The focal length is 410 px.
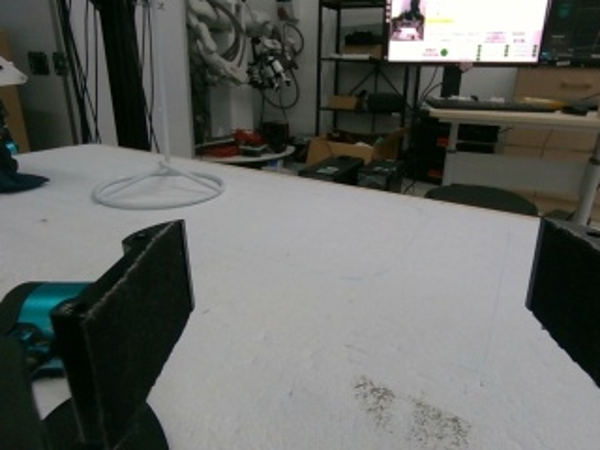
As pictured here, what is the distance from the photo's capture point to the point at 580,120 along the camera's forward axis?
1.214 metres

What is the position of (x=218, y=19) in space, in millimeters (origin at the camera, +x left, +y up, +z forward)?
(528, 1337, 2664)

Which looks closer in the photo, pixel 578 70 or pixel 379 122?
pixel 578 70

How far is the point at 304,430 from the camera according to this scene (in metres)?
0.160

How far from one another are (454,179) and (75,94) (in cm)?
176.8

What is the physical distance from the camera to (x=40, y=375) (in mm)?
186

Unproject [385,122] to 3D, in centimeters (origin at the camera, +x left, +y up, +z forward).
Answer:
(-65.1, 77.7, 307.5)

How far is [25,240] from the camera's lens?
328mm

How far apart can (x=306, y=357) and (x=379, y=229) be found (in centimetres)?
18.1

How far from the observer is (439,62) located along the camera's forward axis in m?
1.599

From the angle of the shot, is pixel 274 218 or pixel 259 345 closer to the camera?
pixel 259 345

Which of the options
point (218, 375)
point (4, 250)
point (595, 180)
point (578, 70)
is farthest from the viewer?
point (578, 70)

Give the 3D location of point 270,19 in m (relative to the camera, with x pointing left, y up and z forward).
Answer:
(0.205, 1.472, 2.921)

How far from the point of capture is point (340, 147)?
104.44 inches

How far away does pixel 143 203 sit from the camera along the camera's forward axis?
0.418 meters

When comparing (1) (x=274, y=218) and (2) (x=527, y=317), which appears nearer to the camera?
(2) (x=527, y=317)

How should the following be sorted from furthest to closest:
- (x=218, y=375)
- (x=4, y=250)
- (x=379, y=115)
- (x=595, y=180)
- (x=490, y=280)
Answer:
(x=379, y=115) > (x=595, y=180) > (x=4, y=250) > (x=490, y=280) > (x=218, y=375)

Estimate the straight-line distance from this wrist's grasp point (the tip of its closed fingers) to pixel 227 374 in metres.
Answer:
0.110

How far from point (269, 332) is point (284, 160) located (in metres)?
3.021

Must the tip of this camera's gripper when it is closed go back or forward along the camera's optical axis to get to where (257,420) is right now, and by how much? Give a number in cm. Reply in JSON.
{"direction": "forward", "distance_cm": 5.3}

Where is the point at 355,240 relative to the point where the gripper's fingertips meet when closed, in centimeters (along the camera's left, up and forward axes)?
(-3.2, -0.7, 22.2)

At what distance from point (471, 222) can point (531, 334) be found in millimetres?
174

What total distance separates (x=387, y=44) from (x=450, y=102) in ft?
1.267

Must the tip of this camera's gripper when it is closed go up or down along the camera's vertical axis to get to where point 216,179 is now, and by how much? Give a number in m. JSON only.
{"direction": "up", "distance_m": 0.061}

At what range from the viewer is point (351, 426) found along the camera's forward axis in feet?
0.531

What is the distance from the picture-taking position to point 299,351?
0.204 metres

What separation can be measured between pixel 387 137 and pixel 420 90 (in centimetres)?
63.9
